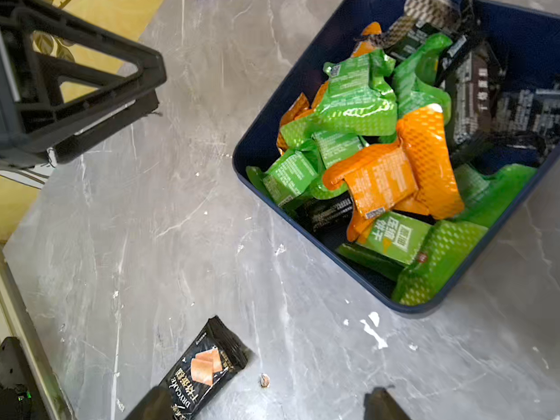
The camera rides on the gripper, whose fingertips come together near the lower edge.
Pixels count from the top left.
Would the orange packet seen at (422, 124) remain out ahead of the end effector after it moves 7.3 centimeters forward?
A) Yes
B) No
A
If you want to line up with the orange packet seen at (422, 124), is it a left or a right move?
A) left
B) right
B
